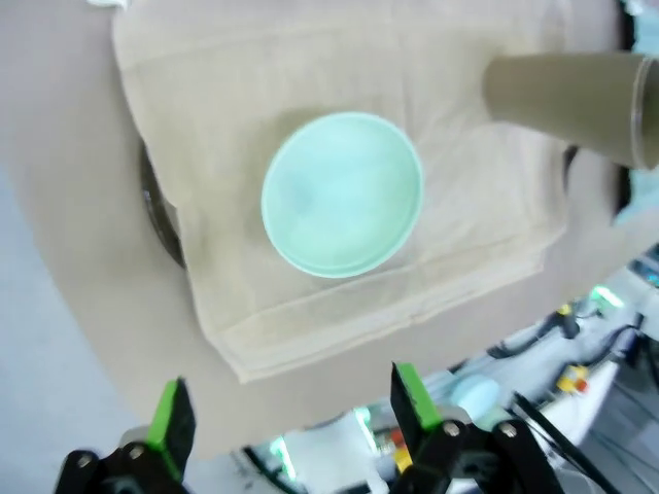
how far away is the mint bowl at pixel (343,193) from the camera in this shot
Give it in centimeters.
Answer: Approximately 27 cm.
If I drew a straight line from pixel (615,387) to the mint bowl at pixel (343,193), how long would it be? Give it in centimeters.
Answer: ~408 cm
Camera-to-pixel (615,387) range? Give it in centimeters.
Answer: 274 cm or so.
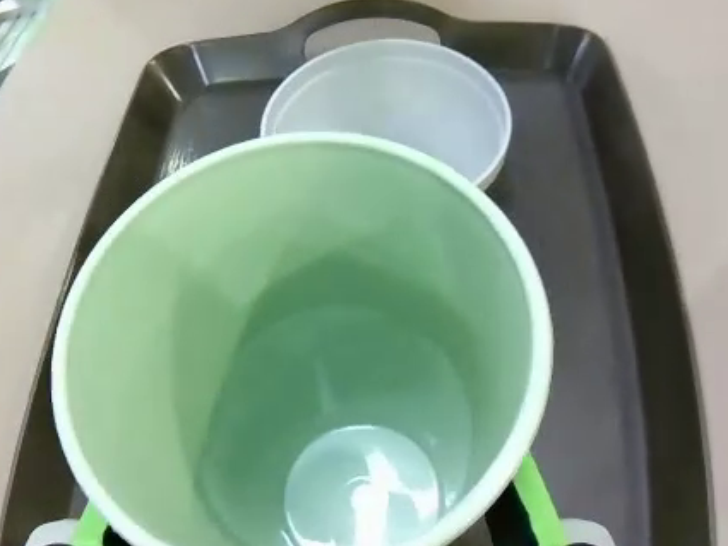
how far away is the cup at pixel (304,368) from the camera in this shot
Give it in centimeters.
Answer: Approximately 17 cm.
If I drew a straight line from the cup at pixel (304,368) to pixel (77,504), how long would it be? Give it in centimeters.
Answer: ~16 cm
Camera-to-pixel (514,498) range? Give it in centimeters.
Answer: 11 cm or so.
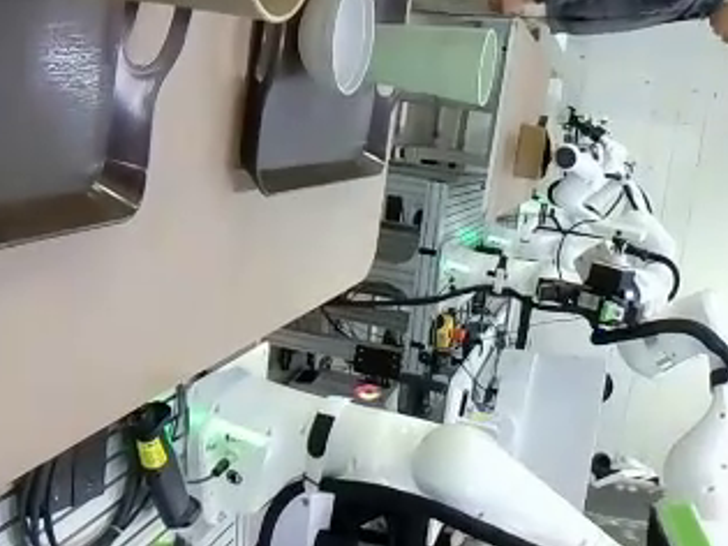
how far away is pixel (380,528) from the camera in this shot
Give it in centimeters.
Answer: Approximately 322 cm.
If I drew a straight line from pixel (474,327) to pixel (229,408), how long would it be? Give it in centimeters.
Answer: ~188 cm
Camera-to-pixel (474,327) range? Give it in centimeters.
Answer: 288 cm or so.
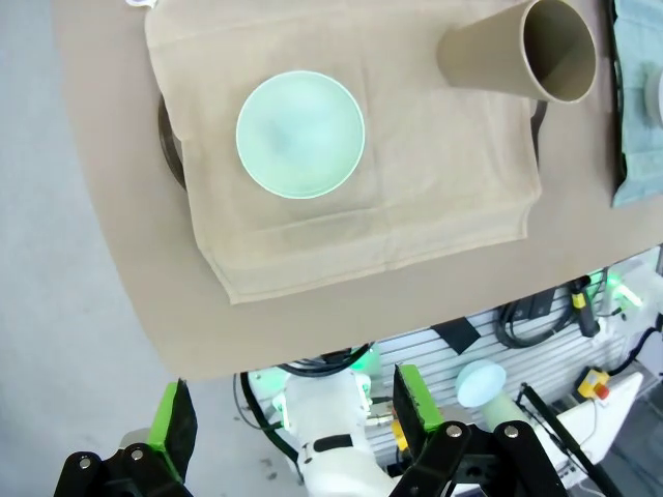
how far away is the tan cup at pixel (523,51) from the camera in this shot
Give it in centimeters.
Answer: Approximately 21 cm.
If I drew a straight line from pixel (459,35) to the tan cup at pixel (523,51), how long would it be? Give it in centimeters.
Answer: ~11 cm
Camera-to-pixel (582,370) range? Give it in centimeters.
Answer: 84 cm or so.
